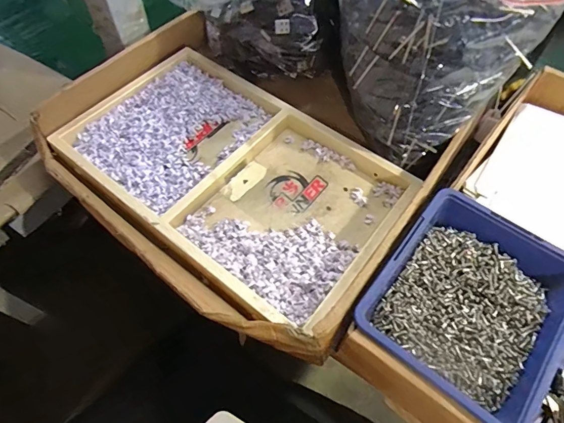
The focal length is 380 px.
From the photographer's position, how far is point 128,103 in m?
0.419

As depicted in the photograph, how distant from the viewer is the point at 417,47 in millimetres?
304

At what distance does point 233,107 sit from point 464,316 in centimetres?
31.3

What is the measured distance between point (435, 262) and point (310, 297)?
10.4cm

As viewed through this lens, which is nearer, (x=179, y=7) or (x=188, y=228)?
(x=188, y=228)

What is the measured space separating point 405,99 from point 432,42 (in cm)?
5.1

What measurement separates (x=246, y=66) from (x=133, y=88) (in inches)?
5.22

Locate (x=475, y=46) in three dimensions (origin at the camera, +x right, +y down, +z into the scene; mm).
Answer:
(150, -128, 293)

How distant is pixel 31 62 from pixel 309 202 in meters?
0.434

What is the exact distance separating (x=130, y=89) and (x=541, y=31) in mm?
403

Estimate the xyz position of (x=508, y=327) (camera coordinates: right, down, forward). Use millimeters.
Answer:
(166, 85, 276)

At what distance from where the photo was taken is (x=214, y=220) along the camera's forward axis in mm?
355

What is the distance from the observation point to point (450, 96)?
331mm

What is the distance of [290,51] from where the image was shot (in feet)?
1.313

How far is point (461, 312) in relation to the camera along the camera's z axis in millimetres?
290

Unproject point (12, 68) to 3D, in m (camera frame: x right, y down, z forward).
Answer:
(-0.361, -0.192, 0.505)

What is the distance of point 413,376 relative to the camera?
0.816ft

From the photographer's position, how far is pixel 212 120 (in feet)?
1.392

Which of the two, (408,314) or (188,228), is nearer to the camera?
(408,314)

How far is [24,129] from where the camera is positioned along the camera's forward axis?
430mm

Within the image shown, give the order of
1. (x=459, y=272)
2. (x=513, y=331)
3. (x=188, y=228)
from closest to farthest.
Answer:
(x=513, y=331)
(x=459, y=272)
(x=188, y=228)

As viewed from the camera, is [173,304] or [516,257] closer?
[516,257]

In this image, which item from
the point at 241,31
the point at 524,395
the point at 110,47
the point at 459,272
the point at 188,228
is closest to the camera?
the point at 524,395
